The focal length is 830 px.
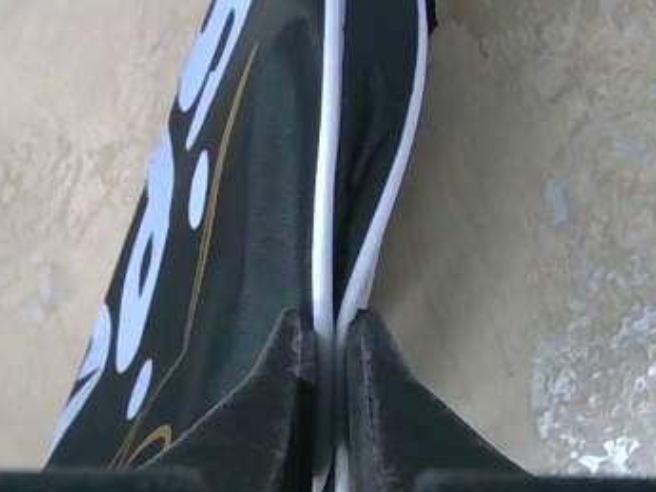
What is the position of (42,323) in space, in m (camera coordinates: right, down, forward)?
(-0.149, 0.041, 0.434)

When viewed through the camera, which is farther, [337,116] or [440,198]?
[440,198]

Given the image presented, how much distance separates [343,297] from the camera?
0.132 m

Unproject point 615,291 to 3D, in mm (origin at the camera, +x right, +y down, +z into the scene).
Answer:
(103, 16, 293)

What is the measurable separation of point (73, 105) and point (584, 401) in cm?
26.2

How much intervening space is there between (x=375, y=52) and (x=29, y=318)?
1.119 ft

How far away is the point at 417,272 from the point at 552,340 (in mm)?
58

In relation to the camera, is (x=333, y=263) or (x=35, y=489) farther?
(x=333, y=263)

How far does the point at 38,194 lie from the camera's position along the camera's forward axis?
0.413 meters

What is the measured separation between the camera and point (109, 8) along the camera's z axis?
365 mm

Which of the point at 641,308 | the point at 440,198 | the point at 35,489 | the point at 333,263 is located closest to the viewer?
the point at 35,489

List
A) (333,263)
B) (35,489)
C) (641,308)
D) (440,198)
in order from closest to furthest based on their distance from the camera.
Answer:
1. (35,489)
2. (333,263)
3. (641,308)
4. (440,198)

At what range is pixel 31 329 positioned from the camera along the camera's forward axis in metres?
0.439

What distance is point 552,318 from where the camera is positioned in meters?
0.306

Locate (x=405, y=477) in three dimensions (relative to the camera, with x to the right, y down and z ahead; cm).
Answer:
(0.7, 2.1, 7.5)

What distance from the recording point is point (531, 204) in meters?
0.299

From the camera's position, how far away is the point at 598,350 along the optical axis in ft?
0.986

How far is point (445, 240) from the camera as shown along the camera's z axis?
318mm

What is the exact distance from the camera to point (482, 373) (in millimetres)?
325

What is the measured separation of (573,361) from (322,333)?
20.0 centimetres

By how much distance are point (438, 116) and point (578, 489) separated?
28.2cm

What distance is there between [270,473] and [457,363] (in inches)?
10.20
